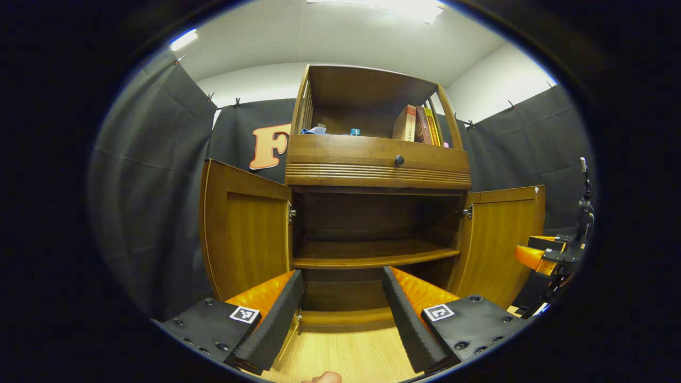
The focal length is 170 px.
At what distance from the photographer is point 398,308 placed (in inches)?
3.79

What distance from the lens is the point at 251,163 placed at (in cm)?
87.3

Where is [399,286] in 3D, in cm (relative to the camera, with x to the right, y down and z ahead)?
(5.0, 8.8, 11.6)

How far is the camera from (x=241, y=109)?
2.845ft

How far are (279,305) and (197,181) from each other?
94.4 cm

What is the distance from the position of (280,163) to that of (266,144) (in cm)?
16.1

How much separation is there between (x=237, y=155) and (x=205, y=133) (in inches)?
11.46

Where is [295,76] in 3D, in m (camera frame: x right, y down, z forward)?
(-0.397, -1.203, 1.156)

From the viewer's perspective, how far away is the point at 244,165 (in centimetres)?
87.7

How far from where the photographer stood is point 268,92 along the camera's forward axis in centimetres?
107.3

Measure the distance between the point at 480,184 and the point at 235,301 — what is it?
143.5 cm

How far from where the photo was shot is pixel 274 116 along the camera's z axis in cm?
88.9

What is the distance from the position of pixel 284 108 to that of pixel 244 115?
27.9 centimetres

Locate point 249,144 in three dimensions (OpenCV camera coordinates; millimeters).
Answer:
(-539, -337, 878)

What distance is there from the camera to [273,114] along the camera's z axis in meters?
0.889

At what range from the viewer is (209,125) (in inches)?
30.59

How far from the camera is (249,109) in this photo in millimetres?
872

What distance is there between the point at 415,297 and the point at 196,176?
40.36 inches
